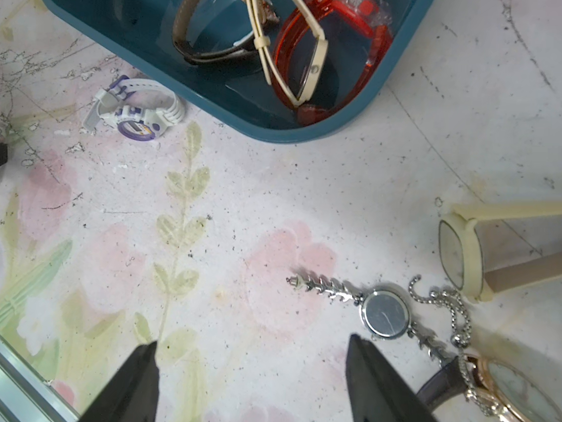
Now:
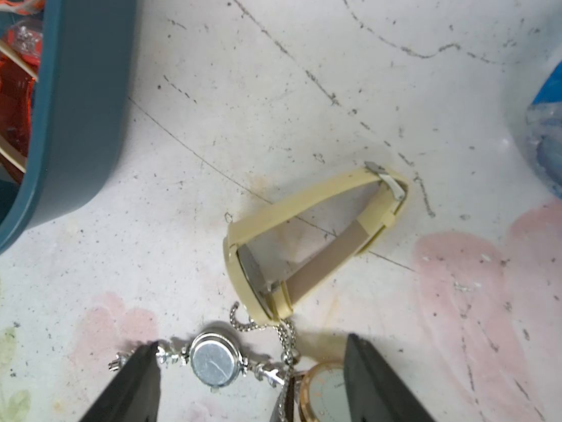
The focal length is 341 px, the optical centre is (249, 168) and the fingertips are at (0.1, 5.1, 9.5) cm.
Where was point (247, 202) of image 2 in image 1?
[461, 195]
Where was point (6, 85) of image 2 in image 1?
[292, 29]
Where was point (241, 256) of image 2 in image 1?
[476, 230]
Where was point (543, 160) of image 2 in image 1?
out of view
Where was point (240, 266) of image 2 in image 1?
[476, 238]
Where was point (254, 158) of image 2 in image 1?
[483, 161]
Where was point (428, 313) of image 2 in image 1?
out of view
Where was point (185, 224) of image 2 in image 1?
[394, 193]
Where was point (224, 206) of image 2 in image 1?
[438, 191]
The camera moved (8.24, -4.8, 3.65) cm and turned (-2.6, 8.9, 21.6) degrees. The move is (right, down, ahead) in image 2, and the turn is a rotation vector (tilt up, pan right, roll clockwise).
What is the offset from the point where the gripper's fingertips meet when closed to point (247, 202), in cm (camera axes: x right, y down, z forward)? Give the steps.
Match in image 1: (461, 195)
Lens distortion: small
Without the rotation = (461, 195) rotated by (2.6, -8.9, -21.6) degrees = (388, 114)
Parallax in x = 388 - 247 = 141 px
Pixels from centre = 388 - 249 = 139 px
Depth = (focal length · move right - pixels from centre · move ahead) / parallax = (341 · 8.24 - 139 · 3.65) / 141 = (2809.84 - 507.35) / 141 = 2302.49 / 141 = 16.3 cm
Right of the camera = (x - centre x) · depth / focal length = (247 - 249) · 16.3 / 341 = -0.1 cm
Down from the camera = (y - centre y) · depth / focal length = (202 - 168) · 16.3 / 341 = 1.6 cm
From the fingertips = (right, down, depth) - fingertips = (-0.1, 1.6, 16.3) - (0.1, 5.1, 9.5) = (-0.2, -3.5, 6.8) cm
Would the fingertips close on that exact spot? no
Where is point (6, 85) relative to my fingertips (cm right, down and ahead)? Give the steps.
Match in image 1: (292, 29)
Lens distortion: small
Without the rotation = (292, 29) rotated by (2.6, -8.9, -21.6) degrees = (182, 14)
Parallax in x = 182 - 6 = 176 px
Pixels from centre = 182 - 249 = -67 px
Depth = (focal length · move right - pixels from centre · move ahead) / parallax = (341 · 8.24 - (-67) · 3.65) / 176 = (2809.84 - (-244.55)) / 176 = 3054.39 / 176 = 17.4 cm
Right of the camera ≈ -12.4 cm
Down from the camera ≈ -3.9 cm
From the fingertips = (right, down, depth) - fingertips = (-12.4, -3.9, 17.4) - (0.1, 5.1, 9.5) = (-12.5, -9.0, 7.9) cm
Would the fingertips close on that exact spot? no
